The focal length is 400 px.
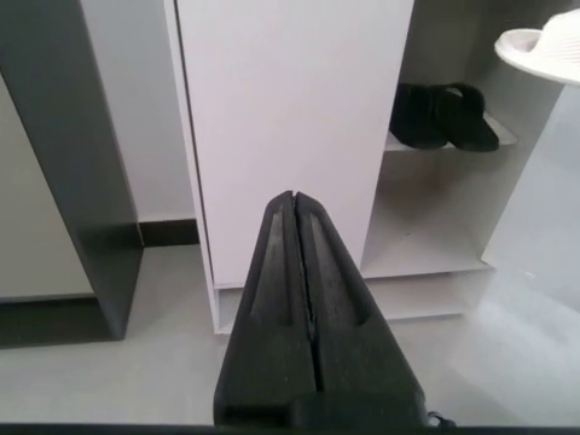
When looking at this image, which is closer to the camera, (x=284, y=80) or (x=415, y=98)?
(x=284, y=80)

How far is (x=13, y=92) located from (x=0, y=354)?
0.555 metres

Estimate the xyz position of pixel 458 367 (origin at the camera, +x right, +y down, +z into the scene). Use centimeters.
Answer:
(31.0, 28.0, 76.5)

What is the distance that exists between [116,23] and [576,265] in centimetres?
83.2

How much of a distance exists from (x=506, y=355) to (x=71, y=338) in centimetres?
82.9

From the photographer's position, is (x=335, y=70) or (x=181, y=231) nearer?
(x=335, y=70)

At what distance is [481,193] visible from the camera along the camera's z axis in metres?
0.760

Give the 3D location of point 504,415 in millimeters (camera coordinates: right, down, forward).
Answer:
(362, 336, 704)

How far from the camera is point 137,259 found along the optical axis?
0.880 metres

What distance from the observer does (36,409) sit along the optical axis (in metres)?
0.654

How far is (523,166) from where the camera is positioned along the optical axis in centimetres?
63.6

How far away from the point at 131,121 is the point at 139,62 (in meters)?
0.120

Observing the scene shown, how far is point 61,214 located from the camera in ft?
1.746

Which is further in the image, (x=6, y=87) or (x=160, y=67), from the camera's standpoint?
(x=160, y=67)

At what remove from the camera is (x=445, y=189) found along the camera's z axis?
0.898 m

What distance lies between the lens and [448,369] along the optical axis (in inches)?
30.00

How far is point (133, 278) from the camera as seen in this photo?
838mm

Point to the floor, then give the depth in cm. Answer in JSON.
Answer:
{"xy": [167, 351], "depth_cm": 74.8}
